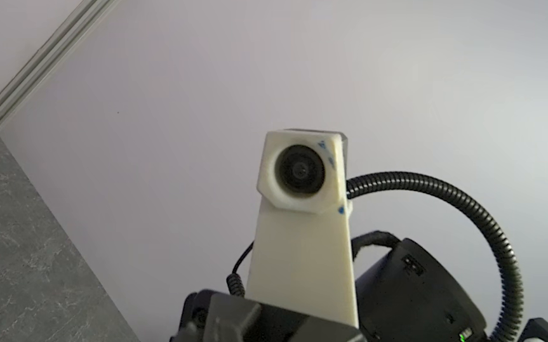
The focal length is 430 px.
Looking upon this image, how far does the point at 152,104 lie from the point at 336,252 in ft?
2.17

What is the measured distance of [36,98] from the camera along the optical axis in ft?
2.57

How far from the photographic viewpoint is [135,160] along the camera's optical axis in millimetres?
770

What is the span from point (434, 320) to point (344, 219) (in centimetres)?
9.7

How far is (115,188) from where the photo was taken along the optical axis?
0.77m

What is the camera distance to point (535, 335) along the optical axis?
441 millimetres

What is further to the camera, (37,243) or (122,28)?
(122,28)

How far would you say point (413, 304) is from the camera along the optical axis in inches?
9.99

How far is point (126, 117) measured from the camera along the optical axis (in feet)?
2.54

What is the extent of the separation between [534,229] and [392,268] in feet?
1.87

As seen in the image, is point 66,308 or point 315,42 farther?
point 315,42

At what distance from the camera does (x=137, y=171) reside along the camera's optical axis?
769 mm

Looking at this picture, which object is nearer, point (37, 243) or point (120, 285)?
point (37, 243)

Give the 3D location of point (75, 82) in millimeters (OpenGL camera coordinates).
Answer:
(-395, 162, -782)

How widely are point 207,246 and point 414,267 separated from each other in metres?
0.54

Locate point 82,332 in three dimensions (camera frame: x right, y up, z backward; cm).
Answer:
(-26.7, -20.7, -58.2)

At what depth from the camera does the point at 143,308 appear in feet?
2.46

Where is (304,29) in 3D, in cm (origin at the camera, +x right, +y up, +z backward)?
(5.0, 24.0, -76.9)

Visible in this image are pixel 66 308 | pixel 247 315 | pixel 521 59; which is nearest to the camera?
pixel 247 315

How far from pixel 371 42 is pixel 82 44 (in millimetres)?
546

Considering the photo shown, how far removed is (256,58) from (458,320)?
0.60 m

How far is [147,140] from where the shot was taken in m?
0.77

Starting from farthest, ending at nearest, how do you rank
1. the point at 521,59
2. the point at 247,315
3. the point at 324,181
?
the point at 521,59, the point at 324,181, the point at 247,315
